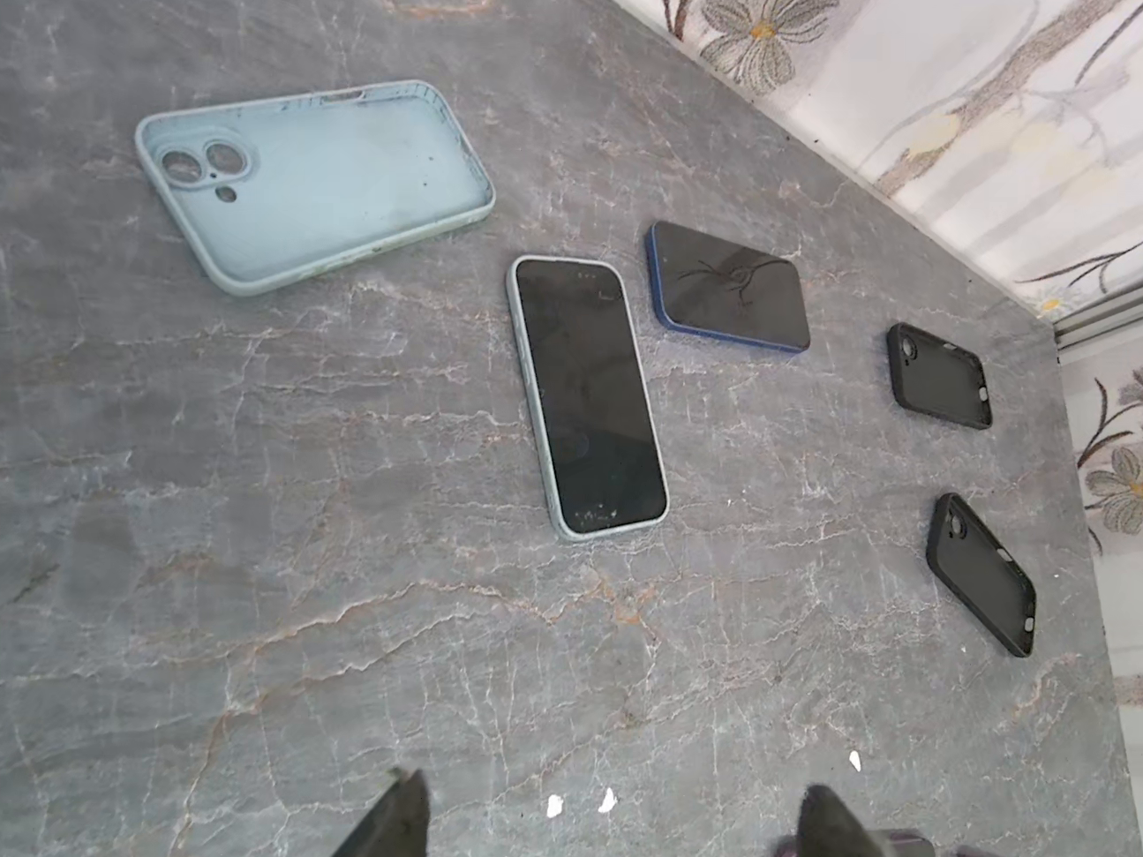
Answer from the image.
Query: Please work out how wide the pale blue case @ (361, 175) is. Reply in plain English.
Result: It measures about 3.4 inches.
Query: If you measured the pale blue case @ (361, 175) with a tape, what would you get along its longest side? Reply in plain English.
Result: It's about 6.0 inches long.
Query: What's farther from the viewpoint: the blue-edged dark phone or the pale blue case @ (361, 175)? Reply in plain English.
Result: The blue-edged dark phone sits farther back.
